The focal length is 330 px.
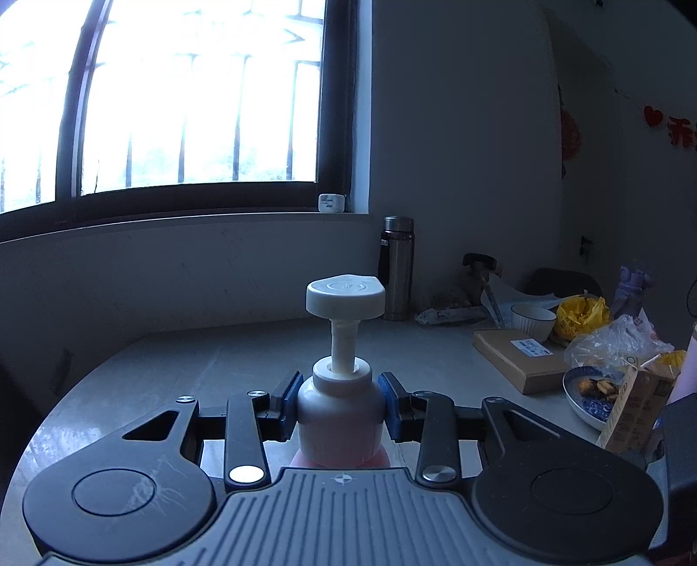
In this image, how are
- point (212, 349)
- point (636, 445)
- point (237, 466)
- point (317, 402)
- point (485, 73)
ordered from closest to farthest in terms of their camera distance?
point (237, 466) → point (317, 402) → point (636, 445) → point (212, 349) → point (485, 73)

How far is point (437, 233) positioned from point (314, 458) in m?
0.825

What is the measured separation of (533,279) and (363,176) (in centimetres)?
66.3

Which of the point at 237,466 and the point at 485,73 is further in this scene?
the point at 485,73

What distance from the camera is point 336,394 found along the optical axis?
0.115m

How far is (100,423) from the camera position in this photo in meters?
0.351

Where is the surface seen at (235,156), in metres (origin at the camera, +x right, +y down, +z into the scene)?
(-0.356, -0.434, 0.796)

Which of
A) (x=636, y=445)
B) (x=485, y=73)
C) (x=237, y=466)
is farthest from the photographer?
(x=485, y=73)

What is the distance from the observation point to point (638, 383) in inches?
11.93

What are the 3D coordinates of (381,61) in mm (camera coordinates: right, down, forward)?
(42, -654, 681)

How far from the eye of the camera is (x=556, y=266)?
3.591 feet

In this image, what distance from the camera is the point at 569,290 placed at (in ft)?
3.119

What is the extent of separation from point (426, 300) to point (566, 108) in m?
1.324

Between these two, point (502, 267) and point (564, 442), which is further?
point (502, 267)

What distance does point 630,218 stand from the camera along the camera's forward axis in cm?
127.0

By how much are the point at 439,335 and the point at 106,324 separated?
0.799 m

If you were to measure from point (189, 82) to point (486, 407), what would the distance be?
3.353 feet

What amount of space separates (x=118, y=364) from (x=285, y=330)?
396mm

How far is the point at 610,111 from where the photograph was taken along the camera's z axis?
117.9 cm

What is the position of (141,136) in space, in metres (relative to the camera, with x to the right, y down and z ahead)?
(-0.594, -0.472, 0.644)

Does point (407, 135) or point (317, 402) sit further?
point (407, 135)

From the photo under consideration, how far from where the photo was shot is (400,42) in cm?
67.4

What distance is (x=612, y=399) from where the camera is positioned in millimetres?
457
